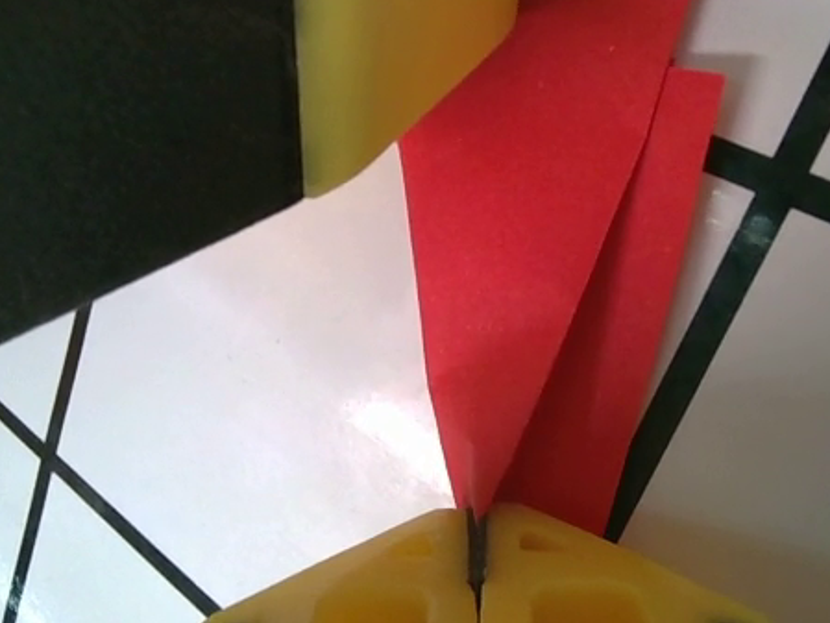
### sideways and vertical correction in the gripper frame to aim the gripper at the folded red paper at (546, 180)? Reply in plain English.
Aligning the claw with the folded red paper at (546, 180) in the end effector's frame takes 0.008 metres right and 0.044 metres up.

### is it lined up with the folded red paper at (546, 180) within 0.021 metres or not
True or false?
false

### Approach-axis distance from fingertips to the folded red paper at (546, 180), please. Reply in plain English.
Ignoring sideways offset, the folded red paper at (546, 180) is ahead of the fingertips along the gripper's axis by 0.014 metres.

